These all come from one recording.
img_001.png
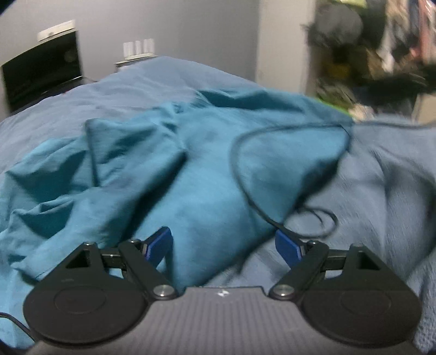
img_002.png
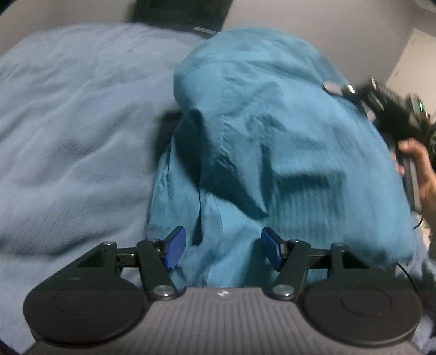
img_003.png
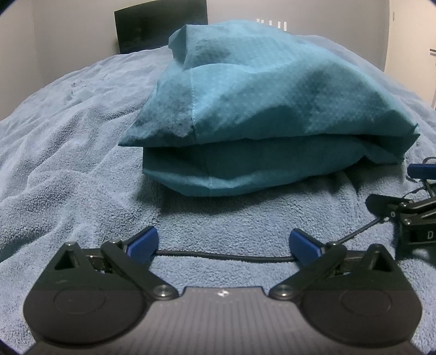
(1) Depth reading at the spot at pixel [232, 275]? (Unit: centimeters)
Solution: 12.4 centimeters
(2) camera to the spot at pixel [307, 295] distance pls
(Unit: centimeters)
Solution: 5.7 centimeters
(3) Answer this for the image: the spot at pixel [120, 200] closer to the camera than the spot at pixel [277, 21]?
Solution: yes
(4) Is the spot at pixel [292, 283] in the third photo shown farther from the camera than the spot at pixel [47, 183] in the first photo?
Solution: no
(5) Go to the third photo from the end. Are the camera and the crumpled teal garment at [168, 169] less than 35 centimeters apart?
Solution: yes
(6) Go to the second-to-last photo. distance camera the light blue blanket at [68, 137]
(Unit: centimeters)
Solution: 19.8 centimeters
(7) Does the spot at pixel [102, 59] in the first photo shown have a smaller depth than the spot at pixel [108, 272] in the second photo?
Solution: no
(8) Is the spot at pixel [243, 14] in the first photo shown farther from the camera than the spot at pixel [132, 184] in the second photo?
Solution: yes
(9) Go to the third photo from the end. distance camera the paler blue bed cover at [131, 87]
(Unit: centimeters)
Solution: 61.9 centimeters
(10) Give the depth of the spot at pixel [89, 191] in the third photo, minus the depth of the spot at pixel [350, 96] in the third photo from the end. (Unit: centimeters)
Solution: -98.1 centimeters
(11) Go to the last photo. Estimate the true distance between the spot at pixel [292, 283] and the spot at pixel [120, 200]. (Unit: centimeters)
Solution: 15.0 centimeters
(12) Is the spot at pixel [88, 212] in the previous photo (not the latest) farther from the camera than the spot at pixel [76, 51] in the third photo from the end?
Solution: no
